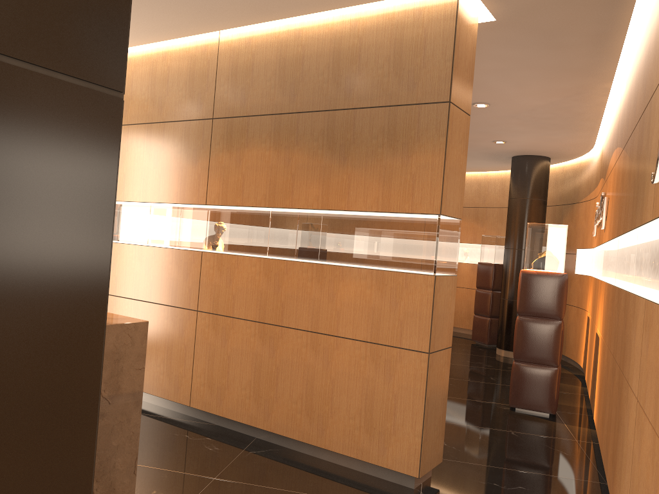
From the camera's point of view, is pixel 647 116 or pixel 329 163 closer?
pixel 647 116

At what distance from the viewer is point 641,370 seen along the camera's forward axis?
112 inches

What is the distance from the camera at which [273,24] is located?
4.59m

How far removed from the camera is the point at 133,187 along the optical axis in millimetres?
5449

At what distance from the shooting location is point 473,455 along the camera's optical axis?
4.60 meters

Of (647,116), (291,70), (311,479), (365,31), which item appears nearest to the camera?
(647,116)

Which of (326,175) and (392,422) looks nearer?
(392,422)

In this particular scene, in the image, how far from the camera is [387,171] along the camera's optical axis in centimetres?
399

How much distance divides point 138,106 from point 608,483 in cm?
500

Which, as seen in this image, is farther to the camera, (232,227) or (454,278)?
(232,227)

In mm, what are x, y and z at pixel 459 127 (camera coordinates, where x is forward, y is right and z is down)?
(3932, 898, -827)

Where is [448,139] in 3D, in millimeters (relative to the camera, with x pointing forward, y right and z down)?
(3771, 784, -708)

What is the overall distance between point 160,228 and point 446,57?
295cm

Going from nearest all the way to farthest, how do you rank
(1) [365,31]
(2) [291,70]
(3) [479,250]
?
1. (1) [365,31]
2. (2) [291,70]
3. (3) [479,250]

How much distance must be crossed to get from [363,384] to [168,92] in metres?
3.19

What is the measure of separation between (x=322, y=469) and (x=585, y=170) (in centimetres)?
704

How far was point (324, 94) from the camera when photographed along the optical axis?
14.1ft

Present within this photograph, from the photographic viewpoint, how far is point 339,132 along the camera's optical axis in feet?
13.8

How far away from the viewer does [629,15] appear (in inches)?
153

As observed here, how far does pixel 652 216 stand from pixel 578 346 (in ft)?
21.1

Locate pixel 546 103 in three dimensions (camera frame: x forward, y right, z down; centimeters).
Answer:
(619, 236, -155)

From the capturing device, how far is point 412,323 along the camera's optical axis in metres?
3.84

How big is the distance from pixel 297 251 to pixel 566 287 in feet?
10.2
